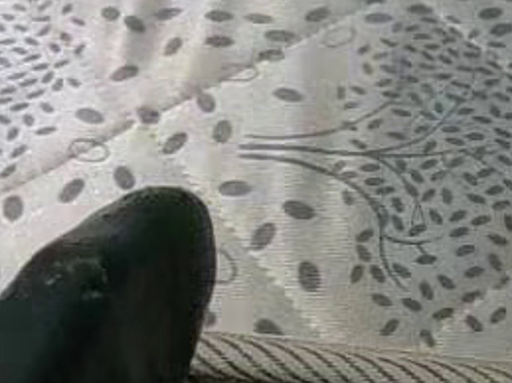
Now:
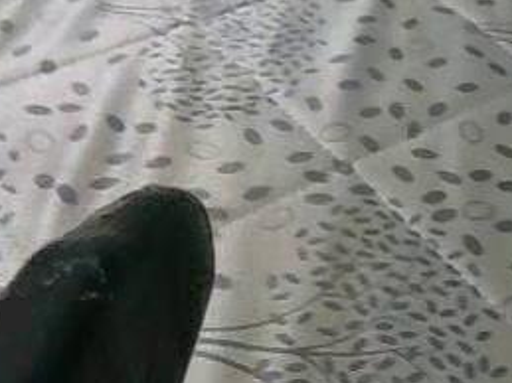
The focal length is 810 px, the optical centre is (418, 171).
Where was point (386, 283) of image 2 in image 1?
[450, 91]
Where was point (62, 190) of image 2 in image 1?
[129, 21]
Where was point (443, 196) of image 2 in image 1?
[499, 12]
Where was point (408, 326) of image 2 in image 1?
[474, 129]
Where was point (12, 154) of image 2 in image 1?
out of view
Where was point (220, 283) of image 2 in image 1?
[290, 96]
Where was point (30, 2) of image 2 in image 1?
out of view
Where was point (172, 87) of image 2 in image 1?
out of view
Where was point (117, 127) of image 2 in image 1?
out of view
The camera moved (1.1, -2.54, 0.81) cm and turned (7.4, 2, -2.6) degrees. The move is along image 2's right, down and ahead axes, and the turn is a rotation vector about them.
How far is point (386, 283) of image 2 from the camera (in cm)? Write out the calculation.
Same point in image 1: (450, 91)
Lens distortion: small
Without the rotation = (450, 91) rotated by (-7.4, -2, 2.6) degrees = (423, 197)
Parallax in y = 197 - 283 = -86 px
Pixels from centre = 197 - 171 = 26 px
Depth = (focal length * move down - pixels from centre * move ahead) / parallax = (810 * (-2.54) - 26 * 0.81) / (-86) = (-2057.4 - 21.06) / (-86) = -2078.46 / (-86) = 24.2 cm
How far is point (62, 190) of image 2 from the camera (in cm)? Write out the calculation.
Same point in image 1: (129, 21)
Lens distortion: small
Without the rotation = (129, 21) rotated by (-7.4, -2, 2.6) degrees = (107, 113)
Parallax in y = 113 - 190 = -77 px
Pixels from centre = 113 - 171 = -58 px
Depth = (focal length * move down - pixels from centre * move ahead) / parallax = (810 * (-2.54) - (-58) * 0.81) / (-77) = (-2057.4 - (-46.98)) / (-77) = -2010.42 / (-77) = 26.1 cm
